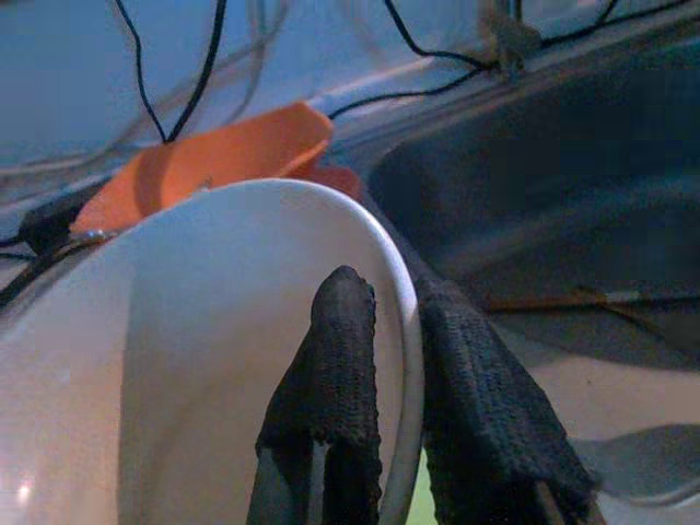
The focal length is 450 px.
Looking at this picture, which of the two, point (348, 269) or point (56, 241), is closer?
point (348, 269)

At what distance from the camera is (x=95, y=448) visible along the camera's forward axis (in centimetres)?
14.9

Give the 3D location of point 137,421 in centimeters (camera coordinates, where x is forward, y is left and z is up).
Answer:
(15.6, 7.8, -5.7)

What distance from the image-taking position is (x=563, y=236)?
503 millimetres

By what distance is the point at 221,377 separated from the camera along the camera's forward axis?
0.160 m

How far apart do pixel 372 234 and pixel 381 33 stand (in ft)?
1.417

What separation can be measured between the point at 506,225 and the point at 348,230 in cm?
43.5

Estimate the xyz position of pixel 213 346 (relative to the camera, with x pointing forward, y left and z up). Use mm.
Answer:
(161, 51, -31)

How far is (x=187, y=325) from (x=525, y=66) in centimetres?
48.7

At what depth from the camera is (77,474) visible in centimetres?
14.3

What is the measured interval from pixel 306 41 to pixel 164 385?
0.393 metres

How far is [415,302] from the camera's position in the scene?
8.2 centimetres

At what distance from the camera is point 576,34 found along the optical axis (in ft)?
1.727

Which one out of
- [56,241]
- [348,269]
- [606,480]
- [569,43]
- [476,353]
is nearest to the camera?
[476,353]

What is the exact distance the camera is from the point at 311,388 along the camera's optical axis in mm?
65

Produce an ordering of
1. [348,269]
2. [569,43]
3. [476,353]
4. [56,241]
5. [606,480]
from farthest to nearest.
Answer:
1. [569,43]
2. [56,241]
3. [606,480]
4. [348,269]
5. [476,353]

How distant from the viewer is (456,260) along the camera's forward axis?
1.616 feet

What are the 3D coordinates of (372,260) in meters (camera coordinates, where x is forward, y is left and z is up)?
(0.101, -0.004, 0.000)

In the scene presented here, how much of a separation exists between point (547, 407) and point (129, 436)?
14.7 centimetres

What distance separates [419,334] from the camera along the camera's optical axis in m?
0.077

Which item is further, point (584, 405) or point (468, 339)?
point (584, 405)
